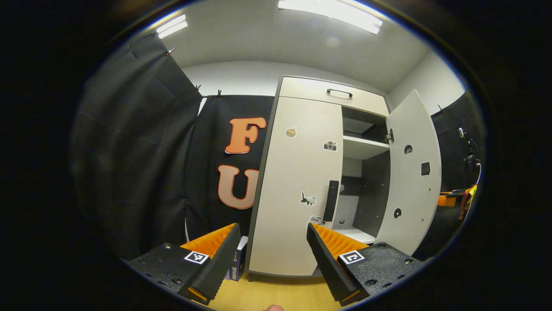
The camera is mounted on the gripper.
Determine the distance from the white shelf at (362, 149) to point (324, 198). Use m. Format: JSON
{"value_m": 0.333}
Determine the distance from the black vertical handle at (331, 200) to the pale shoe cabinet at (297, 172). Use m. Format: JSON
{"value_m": 0.150}
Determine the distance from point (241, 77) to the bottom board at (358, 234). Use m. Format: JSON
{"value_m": 2.019}
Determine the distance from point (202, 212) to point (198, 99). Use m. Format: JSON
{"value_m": 1.111}
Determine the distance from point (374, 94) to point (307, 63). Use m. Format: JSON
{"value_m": 1.652}
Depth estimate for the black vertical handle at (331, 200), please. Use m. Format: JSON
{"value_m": 0.380}
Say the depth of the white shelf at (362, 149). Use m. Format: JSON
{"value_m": 0.535}
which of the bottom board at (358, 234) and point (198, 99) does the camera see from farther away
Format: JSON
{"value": "point (198, 99)"}
